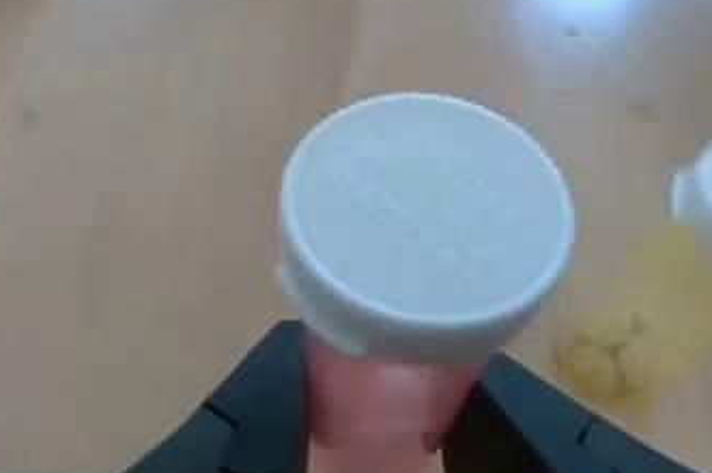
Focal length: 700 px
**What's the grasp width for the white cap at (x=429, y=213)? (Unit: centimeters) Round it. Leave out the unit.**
3

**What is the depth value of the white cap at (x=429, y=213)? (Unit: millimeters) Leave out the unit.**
70

